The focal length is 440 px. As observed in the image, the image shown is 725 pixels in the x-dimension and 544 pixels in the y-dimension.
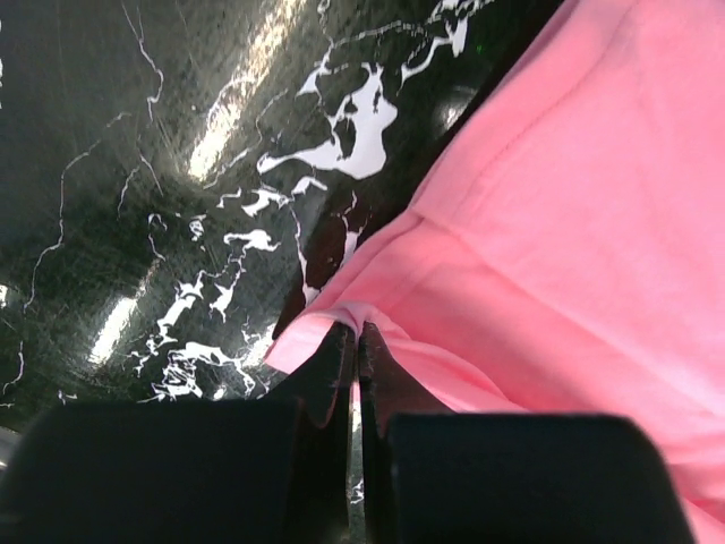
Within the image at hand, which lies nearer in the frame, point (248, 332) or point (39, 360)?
point (248, 332)

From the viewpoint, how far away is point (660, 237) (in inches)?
6.49

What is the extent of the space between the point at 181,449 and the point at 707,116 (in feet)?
0.58

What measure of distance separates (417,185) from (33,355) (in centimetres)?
22.7

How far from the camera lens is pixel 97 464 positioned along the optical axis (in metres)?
0.03

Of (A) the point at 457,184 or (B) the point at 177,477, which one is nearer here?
(B) the point at 177,477

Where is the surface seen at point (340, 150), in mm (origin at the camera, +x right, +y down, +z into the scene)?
(-9, -47, 164)

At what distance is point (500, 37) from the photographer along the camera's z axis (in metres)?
0.14

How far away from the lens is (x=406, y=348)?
0.581 ft

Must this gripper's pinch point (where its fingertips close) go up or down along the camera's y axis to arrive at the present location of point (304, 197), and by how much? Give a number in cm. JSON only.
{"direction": "up", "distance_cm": 5.0}

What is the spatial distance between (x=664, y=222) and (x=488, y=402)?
9.7 centimetres

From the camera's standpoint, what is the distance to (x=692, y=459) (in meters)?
0.23

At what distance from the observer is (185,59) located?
0.15 m

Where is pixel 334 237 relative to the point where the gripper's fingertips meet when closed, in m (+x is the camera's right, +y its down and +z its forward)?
(-0.010, -0.035, 0.035)

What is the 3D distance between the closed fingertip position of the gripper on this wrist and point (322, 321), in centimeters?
2.1

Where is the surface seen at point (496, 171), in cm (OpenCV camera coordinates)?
(4.7, -3.7, 15.5)

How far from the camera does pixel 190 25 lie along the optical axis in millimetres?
145

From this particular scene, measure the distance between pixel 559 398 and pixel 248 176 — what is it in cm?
17.7

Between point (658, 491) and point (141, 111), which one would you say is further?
point (141, 111)

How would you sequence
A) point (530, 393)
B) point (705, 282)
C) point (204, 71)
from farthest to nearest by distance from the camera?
point (530, 393)
point (705, 282)
point (204, 71)

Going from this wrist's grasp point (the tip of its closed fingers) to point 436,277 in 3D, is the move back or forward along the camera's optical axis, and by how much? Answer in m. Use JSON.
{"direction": "forward", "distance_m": 0.033}

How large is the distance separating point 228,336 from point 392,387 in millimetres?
150

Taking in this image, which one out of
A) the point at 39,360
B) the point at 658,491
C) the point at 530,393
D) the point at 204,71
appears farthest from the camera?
the point at 39,360

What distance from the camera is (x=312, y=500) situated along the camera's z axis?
0.05m

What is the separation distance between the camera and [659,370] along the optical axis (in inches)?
7.78

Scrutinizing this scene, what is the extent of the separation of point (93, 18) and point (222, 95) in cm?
4.6

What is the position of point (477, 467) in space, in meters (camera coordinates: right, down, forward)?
(0.008, 0.014, 0.031)
